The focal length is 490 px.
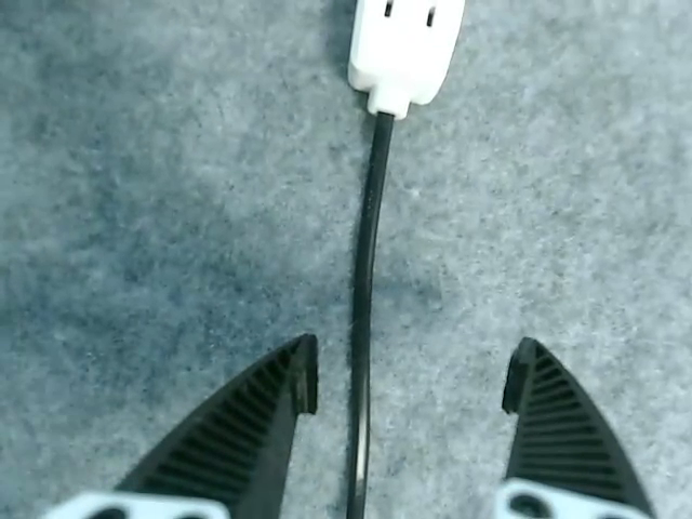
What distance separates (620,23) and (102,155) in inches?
6.56

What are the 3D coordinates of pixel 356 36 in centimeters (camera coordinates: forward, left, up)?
(13.6, 0.1, 6.2)

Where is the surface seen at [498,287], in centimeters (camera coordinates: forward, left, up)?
(14.9, -4.3, -0.8)

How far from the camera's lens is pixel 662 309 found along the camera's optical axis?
0.496 ft

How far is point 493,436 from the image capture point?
14.6 cm

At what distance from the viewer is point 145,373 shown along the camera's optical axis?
14.2 cm

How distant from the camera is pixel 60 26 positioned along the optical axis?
0.147 m

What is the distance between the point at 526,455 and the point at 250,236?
0.095 meters

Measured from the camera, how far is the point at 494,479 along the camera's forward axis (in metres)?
0.145

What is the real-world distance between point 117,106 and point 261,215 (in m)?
0.054

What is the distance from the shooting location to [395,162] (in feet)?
0.492

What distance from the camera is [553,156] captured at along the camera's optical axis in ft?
0.502

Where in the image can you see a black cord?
(368, 237)

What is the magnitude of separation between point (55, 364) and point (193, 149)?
7.4cm

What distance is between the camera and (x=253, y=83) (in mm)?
149
